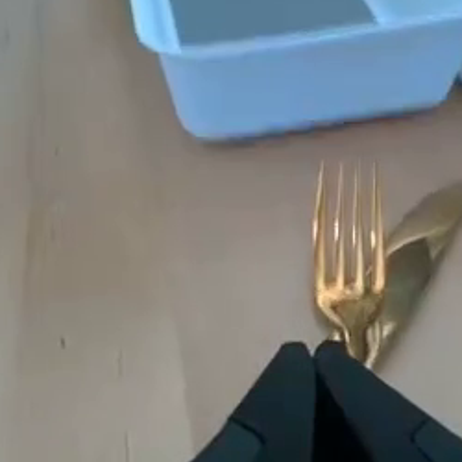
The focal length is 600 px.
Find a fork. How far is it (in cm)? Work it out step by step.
Pixel: (352, 261)
Edge pixels: (315, 263), (385, 260)
Size in pixels = sqrt((385 - 315)^2 + (263 - 260)^2) = 70 px
True size: about 2.4 cm
Distance = focal length * true size / size in pixels = 600 * 2.4 / 70 = 20.6 cm
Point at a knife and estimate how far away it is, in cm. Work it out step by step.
Pixel: (422, 239)
Edge pixels: (387, 254), (432, 279)
Size in pixels = sqrt((432 - 387)^2 + (279 - 254)^2) = 51 px
True size: about 1.7 cm
Distance = focal length * true size / size in pixels = 600 * 1.7 / 51 = 20.0 cm
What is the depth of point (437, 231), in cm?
21.3
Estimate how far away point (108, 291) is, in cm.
20.0
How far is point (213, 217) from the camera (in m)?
0.220
